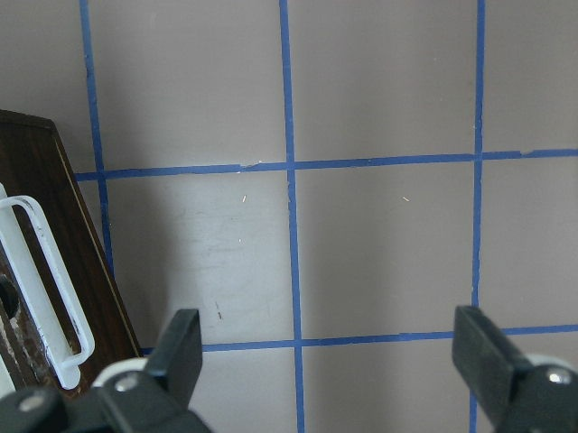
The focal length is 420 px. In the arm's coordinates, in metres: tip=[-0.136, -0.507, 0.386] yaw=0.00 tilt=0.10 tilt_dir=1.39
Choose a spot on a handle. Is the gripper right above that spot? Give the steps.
Handle: pixel (65, 361)
Spot straight below the gripper: (307, 214)
Error right in the image ≈ -0.225 m
Error up in the image ≈ -0.114 m
Image right, in the arm's axes = (cos(yaw), sin(yaw)) = (cos(0.00), sin(0.00)) = (1.000, 0.000)
Image up, in the arm's axes = (-sin(yaw), cos(yaw)) = (0.000, 1.000)
Move = error right × image right + error up × image up = -0.225 × (1.000, 0.000) + (-0.114) × (0.000, 1.000) = (-0.225, -0.114) m
Target = tip + move = (-0.136, -0.507) + (-0.225, -0.114) = (-0.361, -0.621) m
Length of the move = √((-0.225)² + (-0.114)²) = 0.252 m
Lined up (within 0.02 m)? 0.252 ≥ 0.02, so no
